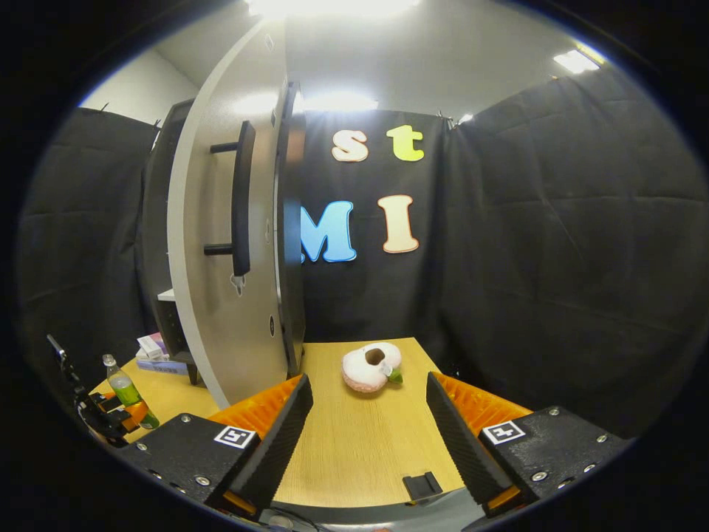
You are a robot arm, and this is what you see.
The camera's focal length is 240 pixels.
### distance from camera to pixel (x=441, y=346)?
Around 40.1 inches.

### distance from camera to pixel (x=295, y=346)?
Around 21.2 inches.

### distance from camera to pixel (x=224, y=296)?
Around 7.7 inches.

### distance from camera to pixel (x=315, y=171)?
Around 40.4 inches.

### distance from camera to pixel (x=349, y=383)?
Around 21.8 inches.

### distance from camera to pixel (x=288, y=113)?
Around 16.3 inches.

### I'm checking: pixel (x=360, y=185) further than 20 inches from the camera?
yes

